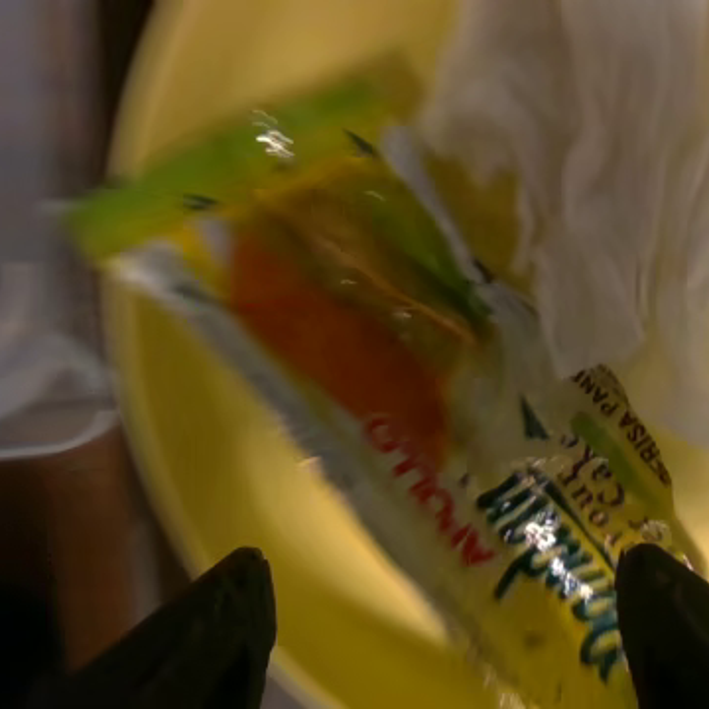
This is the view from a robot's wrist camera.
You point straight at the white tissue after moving 1.4 in right and 2.5 in up.
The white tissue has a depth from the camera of 4.2 in.
